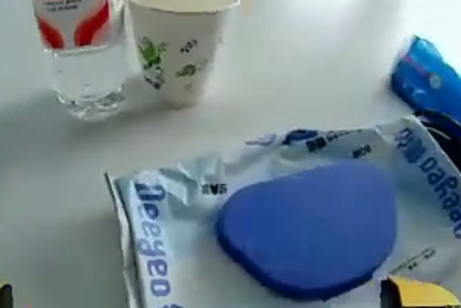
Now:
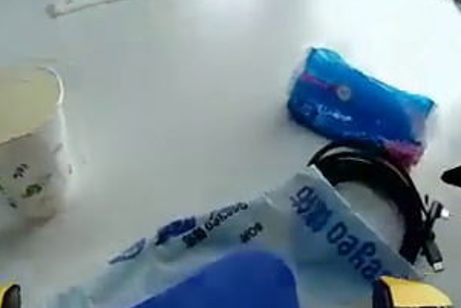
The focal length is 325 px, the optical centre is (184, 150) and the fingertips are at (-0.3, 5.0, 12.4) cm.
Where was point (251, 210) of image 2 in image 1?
[364, 135]
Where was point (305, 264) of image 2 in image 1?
[402, 184]
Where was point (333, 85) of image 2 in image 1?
[428, 72]
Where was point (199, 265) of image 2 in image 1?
[317, 165]
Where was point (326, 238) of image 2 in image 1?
[420, 168]
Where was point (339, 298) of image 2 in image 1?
[426, 217]
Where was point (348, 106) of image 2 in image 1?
[436, 93]
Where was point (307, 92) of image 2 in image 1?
[406, 72]
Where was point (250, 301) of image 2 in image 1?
[358, 199]
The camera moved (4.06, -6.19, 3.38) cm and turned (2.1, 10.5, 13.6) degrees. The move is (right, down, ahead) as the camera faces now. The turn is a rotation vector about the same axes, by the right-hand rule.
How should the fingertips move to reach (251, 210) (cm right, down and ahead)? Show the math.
Same point in image 1: (364, 135)
Lens distortion: too large to triangulate
Depth by eye ≈ 18.3 cm
Right of the camera ≈ 3.9 cm
Down from the camera ≈ 3.5 cm
Offset = (right, down, depth) - fingertips = (3.9, 3.5, 18.3) - (-0.3, 5.0, 12.4) = (4.2, -1.5, 5.9) cm
Would the fingertips close on that exact spot? no
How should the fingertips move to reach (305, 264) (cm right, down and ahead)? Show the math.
Same point in image 1: (402, 184)
Lens distortion: too large to triangulate
Depth by eye ≈ 16.3 cm
Right of the camera ≈ 6.7 cm
Down from the camera ≈ 6.3 cm
Offset = (right, down, depth) - fingertips = (6.7, 6.3, 16.3) - (-0.3, 5.0, 12.4) = (7.0, 1.3, 3.9) cm
Would the fingertips close on that exact spot? no
